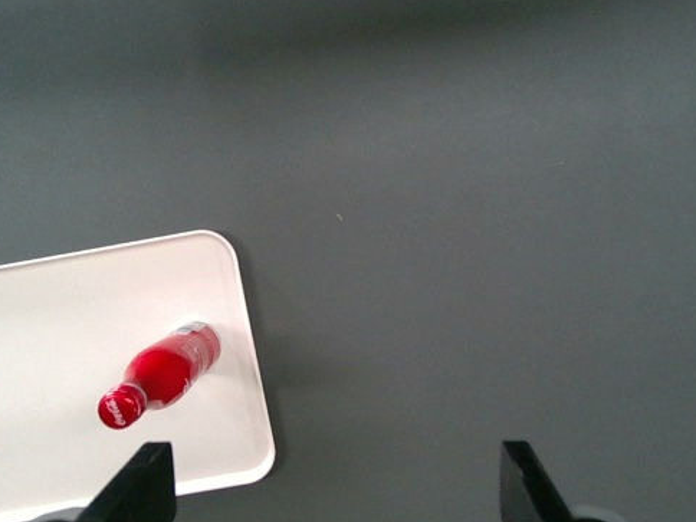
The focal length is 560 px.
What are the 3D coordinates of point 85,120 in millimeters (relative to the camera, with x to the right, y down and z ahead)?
(-261, -141, 558)

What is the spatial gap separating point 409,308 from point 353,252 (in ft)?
0.269

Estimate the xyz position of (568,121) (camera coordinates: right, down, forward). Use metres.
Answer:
(0.225, -0.142, 0.555)

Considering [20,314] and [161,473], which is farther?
[20,314]

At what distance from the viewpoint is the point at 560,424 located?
0.581 metres

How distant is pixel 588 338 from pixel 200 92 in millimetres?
472

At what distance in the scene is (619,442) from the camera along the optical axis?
582mm

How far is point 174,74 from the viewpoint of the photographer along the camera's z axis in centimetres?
55.3

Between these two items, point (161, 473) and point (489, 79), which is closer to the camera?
point (161, 473)

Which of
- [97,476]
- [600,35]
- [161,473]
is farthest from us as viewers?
[97,476]

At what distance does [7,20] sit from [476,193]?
0.494m

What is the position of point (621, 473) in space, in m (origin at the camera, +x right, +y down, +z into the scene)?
(0.296, 0.230, 0.585)

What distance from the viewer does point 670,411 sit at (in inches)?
22.82

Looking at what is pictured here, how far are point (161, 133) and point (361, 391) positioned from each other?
333 millimetres

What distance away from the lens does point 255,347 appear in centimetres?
57.7

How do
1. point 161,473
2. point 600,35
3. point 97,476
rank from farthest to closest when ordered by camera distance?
point 97,476 > point 600,35 > point 161,473

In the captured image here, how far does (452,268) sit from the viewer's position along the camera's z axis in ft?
1.864

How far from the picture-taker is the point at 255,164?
561mm

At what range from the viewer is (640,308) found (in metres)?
0.570

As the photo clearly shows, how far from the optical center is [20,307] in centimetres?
57.6

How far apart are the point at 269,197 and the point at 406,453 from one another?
304 millimetres

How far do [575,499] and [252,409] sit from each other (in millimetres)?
362

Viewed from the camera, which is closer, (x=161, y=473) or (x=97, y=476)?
(x=161, y=473)
